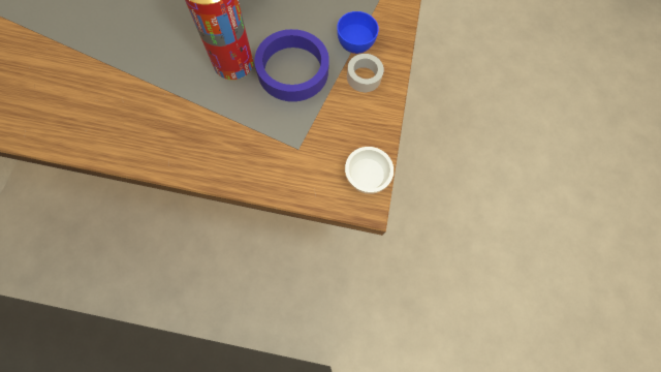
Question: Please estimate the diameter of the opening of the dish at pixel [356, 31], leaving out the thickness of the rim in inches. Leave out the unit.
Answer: 2

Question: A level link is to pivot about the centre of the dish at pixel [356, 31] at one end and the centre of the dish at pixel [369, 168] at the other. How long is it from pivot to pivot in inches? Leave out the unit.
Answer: 8

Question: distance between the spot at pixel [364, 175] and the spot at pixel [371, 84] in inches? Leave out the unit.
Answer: 5

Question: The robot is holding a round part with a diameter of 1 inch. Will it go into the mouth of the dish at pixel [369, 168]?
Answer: yes

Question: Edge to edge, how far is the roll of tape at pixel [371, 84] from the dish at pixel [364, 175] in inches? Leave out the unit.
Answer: 4

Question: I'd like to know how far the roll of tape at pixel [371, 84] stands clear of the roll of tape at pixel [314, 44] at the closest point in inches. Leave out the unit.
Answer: 1

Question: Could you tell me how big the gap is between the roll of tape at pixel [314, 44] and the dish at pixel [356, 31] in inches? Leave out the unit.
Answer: 1

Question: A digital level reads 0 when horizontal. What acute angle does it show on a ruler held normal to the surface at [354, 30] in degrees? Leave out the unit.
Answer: 90

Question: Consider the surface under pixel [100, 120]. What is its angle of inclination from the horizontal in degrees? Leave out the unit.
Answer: 0

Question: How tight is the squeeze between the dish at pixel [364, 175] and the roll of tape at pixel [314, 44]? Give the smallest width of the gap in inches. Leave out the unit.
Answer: 4

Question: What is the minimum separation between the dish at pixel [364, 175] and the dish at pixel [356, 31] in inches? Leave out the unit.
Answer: 6

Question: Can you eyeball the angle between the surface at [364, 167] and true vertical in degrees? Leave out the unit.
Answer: 90

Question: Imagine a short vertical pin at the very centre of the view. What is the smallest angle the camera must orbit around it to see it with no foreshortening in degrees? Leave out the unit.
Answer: 71

